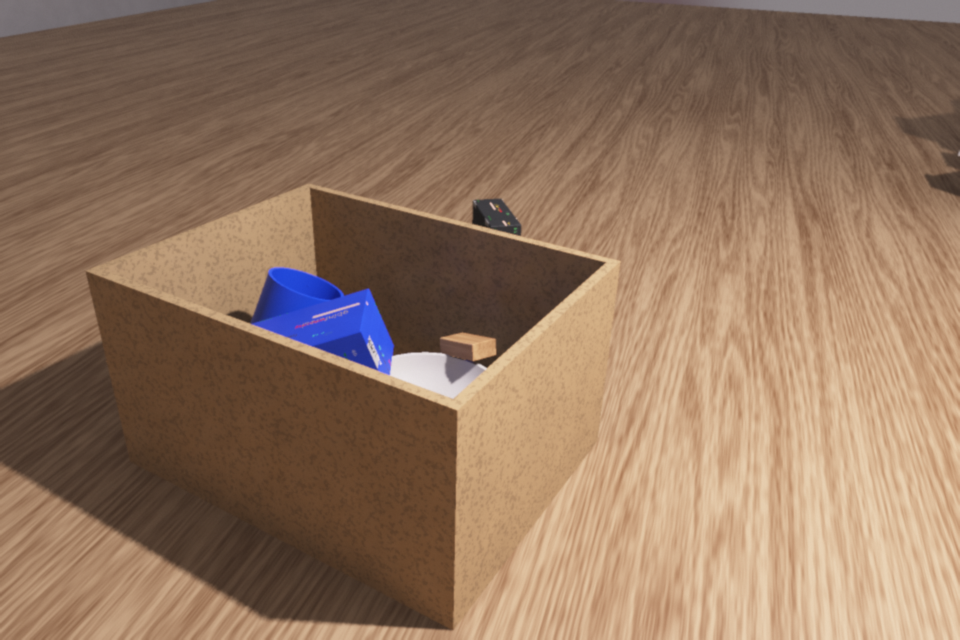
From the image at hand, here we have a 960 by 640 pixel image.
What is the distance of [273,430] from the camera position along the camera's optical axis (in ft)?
2.142

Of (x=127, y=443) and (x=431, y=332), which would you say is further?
(x=431, y=332)

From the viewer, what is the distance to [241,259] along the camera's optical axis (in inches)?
33.70

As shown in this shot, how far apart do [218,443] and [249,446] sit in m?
0.043

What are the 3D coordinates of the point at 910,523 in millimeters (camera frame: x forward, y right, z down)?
(763, 424, 201)

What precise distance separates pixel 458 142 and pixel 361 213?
3.461 feet

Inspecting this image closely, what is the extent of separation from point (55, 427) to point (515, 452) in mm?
541

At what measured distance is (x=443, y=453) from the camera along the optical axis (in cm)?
55.5

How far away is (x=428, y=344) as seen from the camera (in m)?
0.924

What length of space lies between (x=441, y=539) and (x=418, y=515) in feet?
0.083

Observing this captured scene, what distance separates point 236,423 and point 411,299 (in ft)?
0.953

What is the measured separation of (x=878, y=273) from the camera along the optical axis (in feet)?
4.224

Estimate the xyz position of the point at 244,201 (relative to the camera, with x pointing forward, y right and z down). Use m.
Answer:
(1.496, -0.455, -0.229)

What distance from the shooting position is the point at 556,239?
1.375m

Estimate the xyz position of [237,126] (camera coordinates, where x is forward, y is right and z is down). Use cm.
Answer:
(196.7, -61.6, -49.2)

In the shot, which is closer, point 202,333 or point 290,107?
point 202,333

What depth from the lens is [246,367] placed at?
63.7 centimetres

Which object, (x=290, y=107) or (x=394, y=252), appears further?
(x=290, y=107)

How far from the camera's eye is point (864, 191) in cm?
166.1

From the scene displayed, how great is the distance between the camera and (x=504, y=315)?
2.780 ft

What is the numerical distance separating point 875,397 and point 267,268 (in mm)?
755

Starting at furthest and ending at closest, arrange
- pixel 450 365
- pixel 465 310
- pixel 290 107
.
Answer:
1. pixel 290 107
2. pixel 465 310
3. pixel 450 365

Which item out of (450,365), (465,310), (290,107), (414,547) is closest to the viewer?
(414,547)
